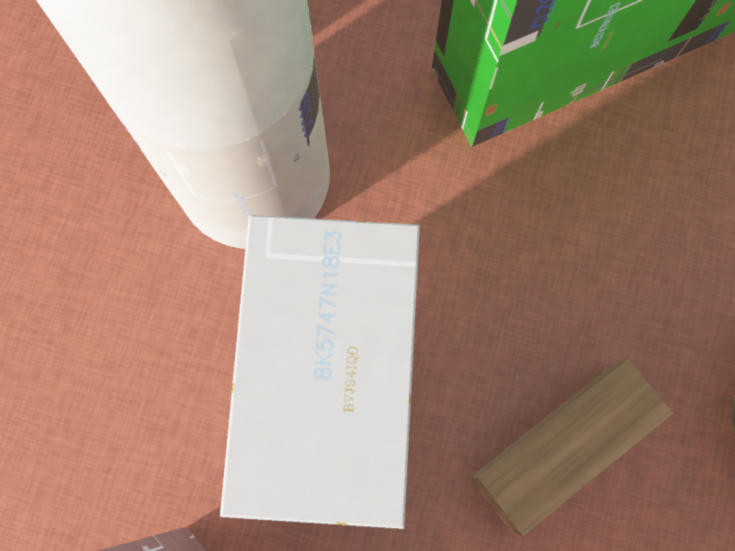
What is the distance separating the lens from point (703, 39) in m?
0.517

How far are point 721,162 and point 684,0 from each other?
111 mm

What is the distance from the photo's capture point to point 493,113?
475 millimetres

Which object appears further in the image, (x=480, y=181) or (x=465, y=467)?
(x=480, y=181)

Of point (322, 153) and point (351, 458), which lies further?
point (322, 153)

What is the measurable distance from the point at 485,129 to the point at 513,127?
2.7 cm

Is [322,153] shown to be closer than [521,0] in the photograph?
No

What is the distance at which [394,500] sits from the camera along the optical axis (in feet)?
1.013

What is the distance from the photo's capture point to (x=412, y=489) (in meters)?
0.473

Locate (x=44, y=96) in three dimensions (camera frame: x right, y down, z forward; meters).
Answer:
(-0.189, -0.104, 0.523)

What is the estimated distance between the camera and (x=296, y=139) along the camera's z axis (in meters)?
0.387

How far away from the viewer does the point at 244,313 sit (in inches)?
12.73

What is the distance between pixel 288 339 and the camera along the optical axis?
0.321m

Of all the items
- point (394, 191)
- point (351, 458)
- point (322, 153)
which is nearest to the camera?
point (351, 458)

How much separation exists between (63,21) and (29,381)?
0.267 meters

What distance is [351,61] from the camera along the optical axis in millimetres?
527

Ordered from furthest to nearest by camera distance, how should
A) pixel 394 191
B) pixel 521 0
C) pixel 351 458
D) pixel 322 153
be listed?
pixel 394 191 → pixel 322 153 → pixel 521 0 → pixel 351 458

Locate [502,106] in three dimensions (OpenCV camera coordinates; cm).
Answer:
(7.1, -8.9, 47.1)

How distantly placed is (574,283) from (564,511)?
0.405 feet

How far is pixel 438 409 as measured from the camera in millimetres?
483

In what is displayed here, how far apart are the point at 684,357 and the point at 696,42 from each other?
18.2 cm

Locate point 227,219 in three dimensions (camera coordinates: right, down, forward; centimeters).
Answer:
(-7.0, -2.8, 44.5)

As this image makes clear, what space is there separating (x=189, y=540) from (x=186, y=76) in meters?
0.258
